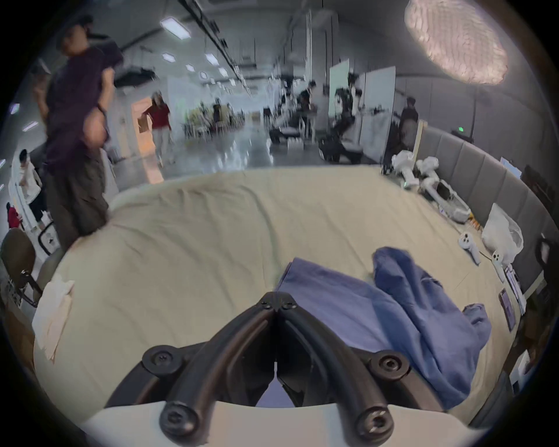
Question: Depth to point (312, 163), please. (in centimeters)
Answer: Approximately 233.2 centimeters.

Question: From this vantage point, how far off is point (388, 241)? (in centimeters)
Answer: Approximately 37.3 centimeters.

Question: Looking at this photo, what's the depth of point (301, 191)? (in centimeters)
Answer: Approximately 57.7 centimeters.

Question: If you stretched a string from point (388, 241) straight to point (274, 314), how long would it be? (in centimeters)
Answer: Approximately 40.8 centimeters.

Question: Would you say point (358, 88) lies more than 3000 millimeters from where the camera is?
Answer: No.

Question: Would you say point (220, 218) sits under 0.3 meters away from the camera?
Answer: No.

